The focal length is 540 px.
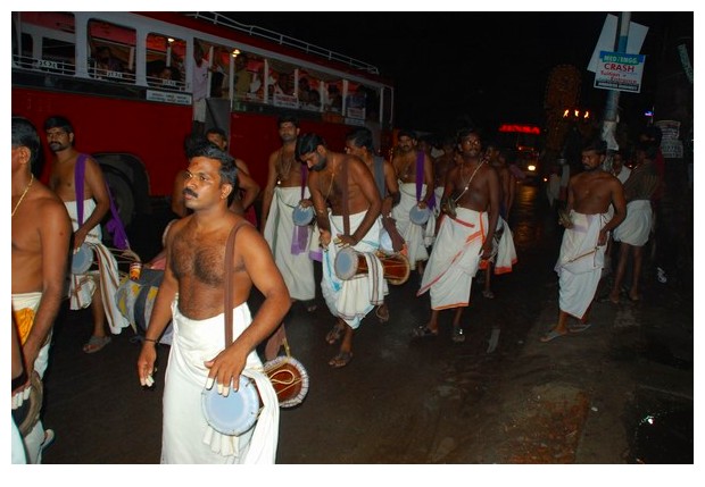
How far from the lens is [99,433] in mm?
3385

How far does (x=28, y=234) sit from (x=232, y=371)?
4.13 feet

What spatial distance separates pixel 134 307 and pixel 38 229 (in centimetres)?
129

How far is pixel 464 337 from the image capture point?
5.29 metres

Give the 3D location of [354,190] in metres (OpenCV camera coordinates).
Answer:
(0.02, -0.48, 4.87)

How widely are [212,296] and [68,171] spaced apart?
2.66 m

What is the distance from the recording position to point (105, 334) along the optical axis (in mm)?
4750

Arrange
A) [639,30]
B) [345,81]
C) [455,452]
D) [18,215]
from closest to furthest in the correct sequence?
[18,215] < [455,452] < [639,30] < [345,81]

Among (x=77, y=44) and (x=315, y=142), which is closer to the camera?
(x=315, y=142)

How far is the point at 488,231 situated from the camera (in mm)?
5188

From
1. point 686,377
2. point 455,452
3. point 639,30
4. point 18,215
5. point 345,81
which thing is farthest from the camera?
point 345,81

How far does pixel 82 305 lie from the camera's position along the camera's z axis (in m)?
4.42

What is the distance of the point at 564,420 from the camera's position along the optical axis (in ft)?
12.4

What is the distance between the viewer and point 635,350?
16.8 feet

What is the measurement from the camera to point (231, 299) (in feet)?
7.97

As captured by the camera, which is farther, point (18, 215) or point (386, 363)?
point (386, 363)

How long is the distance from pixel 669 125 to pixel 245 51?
7555 millimetres

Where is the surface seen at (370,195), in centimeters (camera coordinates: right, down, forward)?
(15, -41, 473)

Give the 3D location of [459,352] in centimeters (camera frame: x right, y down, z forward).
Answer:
(98, 99, 495)

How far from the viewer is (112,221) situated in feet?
16.6

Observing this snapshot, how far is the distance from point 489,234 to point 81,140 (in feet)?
21.1

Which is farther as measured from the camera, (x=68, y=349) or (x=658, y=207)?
(x=658, y=207)

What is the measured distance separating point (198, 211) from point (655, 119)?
7711 millimetres
